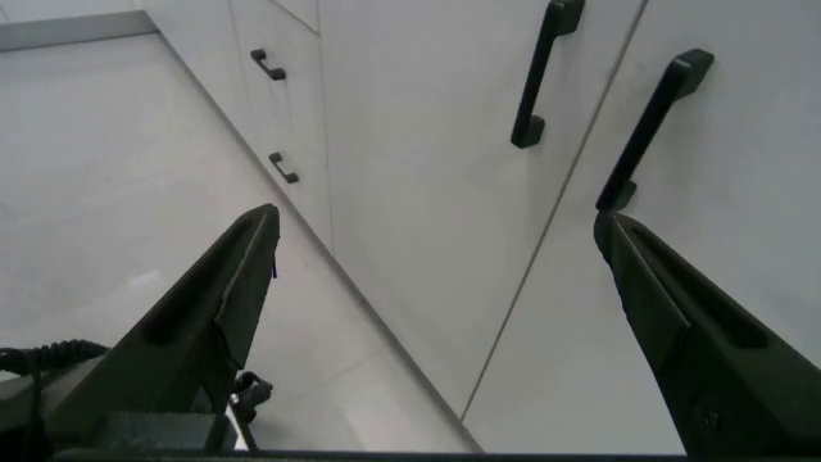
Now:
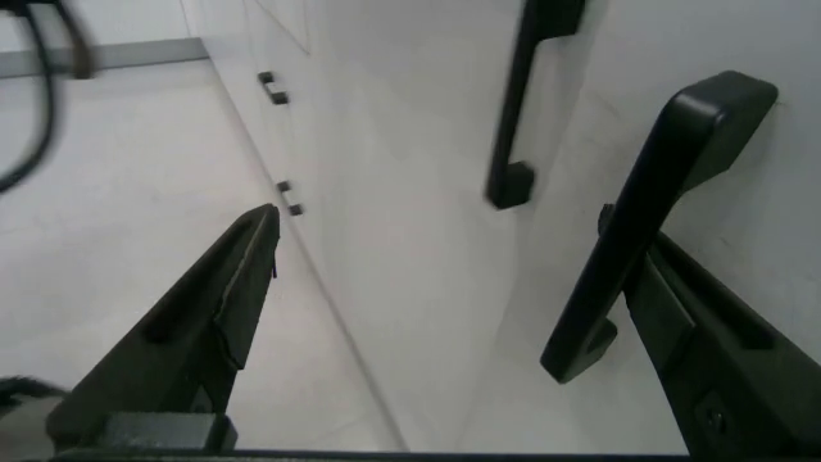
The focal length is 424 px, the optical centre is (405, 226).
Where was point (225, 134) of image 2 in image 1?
[189, 110]
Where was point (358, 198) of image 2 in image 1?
[373, 157]
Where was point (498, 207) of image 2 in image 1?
[519, 147]
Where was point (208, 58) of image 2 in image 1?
[157, 32]
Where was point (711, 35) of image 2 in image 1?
[653, 38]
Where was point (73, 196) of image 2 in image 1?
[42, 181]
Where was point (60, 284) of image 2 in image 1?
[53, 266]
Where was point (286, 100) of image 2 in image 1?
[284, 76]
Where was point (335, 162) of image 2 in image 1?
[346, 128]
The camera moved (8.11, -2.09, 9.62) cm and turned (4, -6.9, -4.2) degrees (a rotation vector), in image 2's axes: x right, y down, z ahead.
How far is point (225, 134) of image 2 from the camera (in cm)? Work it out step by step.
Match in image 1: (189, 110)
Lens distortion: small
With the camera's turn undone = (189, 110) rotated by (-4, 6.9, 4.2) degrees = (260, 134)
Shift in x = 260 - 225 = 35 px
Pixels from centre = 260 - 405 = -145 px
Depth = (focal length × move right - pixels from centre × move ahead) / shift = (424 × 8.11 - (-145) × 9.62) / 35 = (3438.64 - (-1394.9)) / 35 = 4833.54 / 35 = 138.1 cm
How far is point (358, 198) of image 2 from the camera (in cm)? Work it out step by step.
Match in image 1: (373, 157)
Lens distortion: small
With the camera's turn undone = (373, 157) rotated by (-4, 6.9, 4.2) degrees = (428, 187)
Shift in x = 428 - 358 = 70 px
Pixels from centre = 428 - 405 = 23 px
Depth = (focal length × move right - pixels from centre × move ahead) / shift = (424 × 8.11 - 23 × 9.62) / 70 = (3438.64 - 221.26) / 70 = 3217.38 / 70 = 46.0 cm
